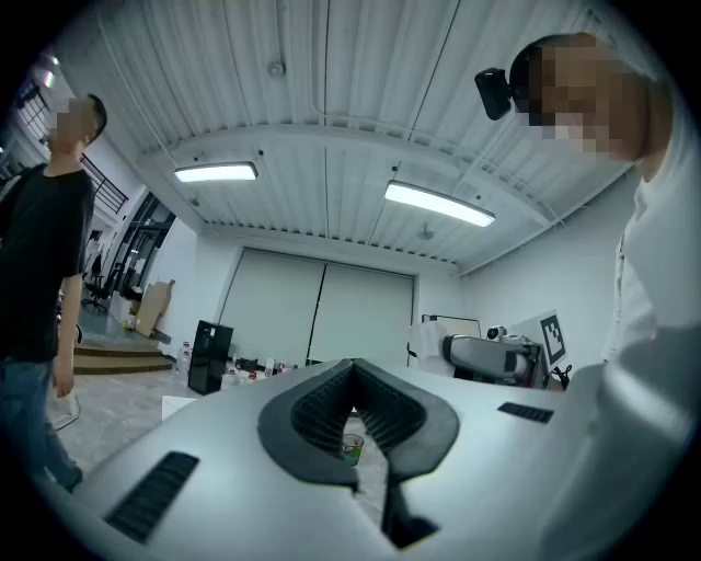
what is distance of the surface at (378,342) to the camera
9.6 feet
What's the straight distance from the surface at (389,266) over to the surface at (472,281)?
6.0 feet
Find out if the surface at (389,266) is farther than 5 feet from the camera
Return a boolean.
True
